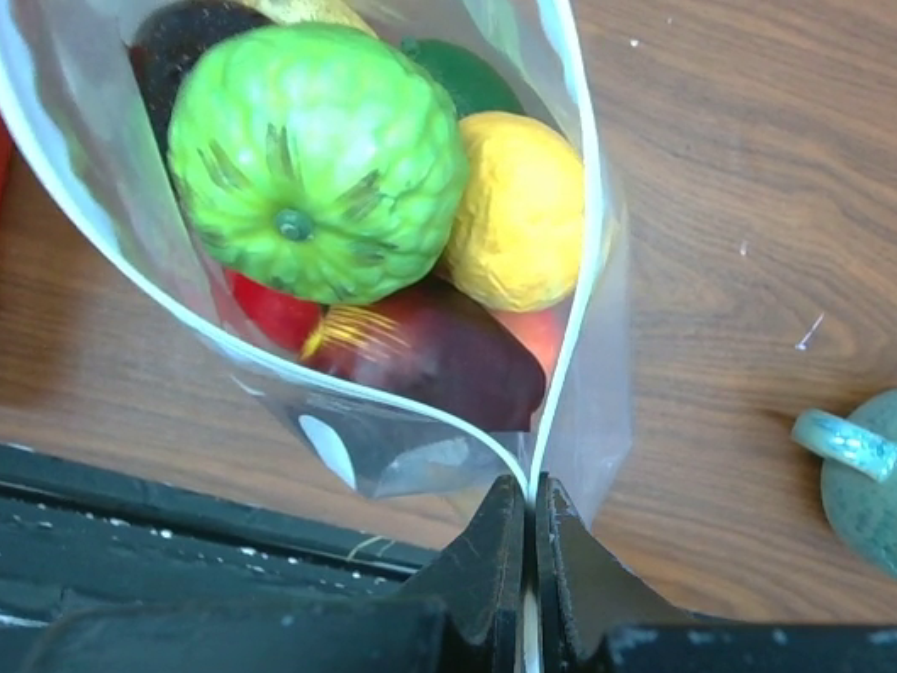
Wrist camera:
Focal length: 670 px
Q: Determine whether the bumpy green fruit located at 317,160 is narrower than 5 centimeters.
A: Nope.
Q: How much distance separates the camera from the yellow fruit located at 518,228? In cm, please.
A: 19.7
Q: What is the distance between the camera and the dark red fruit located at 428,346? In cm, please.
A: 20.0
